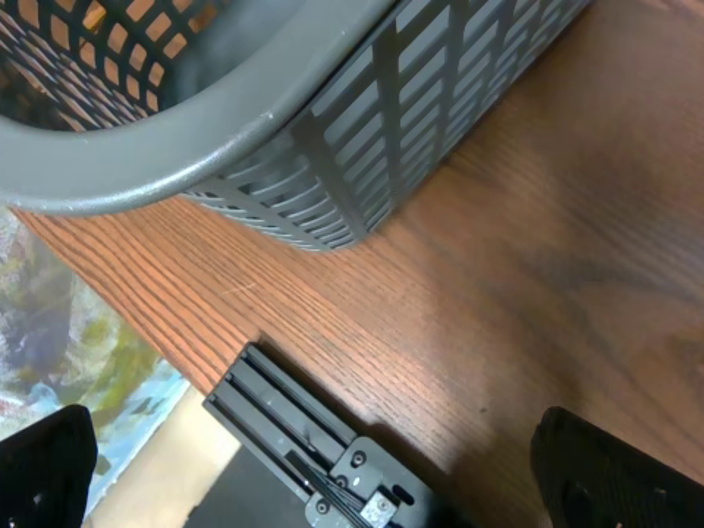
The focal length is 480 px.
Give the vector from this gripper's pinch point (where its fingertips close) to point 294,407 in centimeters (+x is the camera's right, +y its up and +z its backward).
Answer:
(-3.2, -6.8, -24.1)

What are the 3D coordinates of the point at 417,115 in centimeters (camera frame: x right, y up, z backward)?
(2.9, 6.7, -21.6)

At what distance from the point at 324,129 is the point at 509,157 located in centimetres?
25.4

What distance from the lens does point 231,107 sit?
0.372 feet

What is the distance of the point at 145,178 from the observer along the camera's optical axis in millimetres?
113

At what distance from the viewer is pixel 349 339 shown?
1.182ft

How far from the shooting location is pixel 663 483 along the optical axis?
6.7 cm

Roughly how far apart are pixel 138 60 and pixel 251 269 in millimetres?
207

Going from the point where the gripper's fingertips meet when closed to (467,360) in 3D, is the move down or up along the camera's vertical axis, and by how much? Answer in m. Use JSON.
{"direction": "down", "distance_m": 0.034}

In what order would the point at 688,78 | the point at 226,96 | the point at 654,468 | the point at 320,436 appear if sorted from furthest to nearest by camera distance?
the point at 688,78 → the point at 320,436 → the point at 226,96 → the point at 654,468

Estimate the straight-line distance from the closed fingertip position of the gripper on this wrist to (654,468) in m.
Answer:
0.058

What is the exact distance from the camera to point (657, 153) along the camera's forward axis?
35.3cm

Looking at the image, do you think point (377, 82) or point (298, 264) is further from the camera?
point (298, 264)

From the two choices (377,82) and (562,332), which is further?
(562,332)

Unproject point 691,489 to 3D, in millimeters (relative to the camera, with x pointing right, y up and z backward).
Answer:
(44, -29, -66)

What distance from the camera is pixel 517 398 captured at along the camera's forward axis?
0.334 m

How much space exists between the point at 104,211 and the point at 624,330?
1.084ft

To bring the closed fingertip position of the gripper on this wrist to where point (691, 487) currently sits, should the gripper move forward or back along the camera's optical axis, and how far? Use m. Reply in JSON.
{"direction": "back", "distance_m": 0.028}

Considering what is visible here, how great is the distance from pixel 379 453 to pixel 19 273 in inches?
14.96

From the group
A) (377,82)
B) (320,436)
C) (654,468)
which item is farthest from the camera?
(320,436)

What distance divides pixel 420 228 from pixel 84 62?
10.66 inches

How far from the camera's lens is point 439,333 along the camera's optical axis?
351 mm

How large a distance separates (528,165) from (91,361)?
39.5cm

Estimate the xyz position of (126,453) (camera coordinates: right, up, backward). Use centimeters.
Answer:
(-18.2, -15.4, -36.8)

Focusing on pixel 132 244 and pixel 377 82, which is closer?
pixel 377 82

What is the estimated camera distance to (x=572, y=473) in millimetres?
85

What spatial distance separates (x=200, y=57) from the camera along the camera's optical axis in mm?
418
